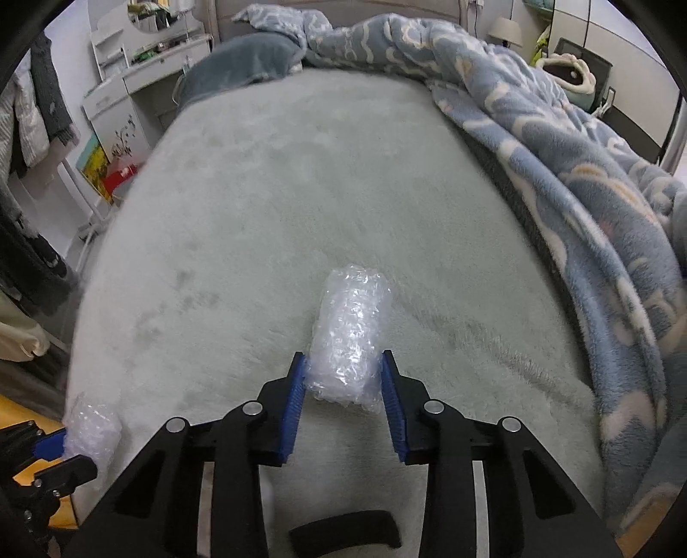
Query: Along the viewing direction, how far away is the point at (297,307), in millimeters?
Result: 166 millimeters
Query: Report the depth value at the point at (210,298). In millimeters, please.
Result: 171 millimeters
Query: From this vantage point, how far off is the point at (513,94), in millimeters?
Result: 224 millimeters
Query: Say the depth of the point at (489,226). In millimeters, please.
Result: 207 millimeters
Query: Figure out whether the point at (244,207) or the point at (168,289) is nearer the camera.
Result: the point at (168,289)
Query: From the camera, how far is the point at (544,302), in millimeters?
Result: 163 millimeters
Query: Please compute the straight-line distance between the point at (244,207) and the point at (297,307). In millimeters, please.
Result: 121 millimeters
